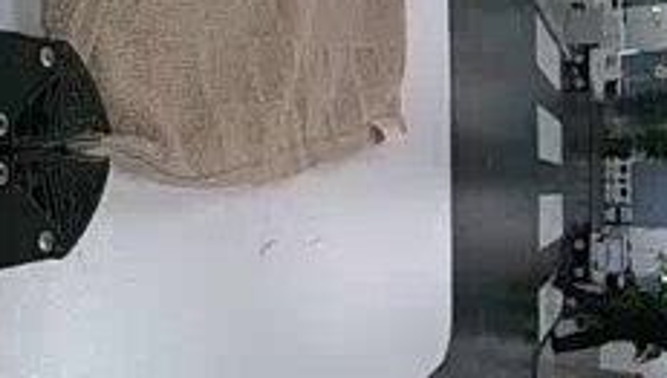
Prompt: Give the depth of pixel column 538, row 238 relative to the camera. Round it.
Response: Around 6.3 m.

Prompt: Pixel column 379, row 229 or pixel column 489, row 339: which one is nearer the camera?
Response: Pixel column 379, row 229.

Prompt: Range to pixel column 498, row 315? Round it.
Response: Around 4.7 m.

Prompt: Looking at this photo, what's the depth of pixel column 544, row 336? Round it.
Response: Around 6.6 m.

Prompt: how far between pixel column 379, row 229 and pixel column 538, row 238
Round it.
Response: Around 6.2 m.

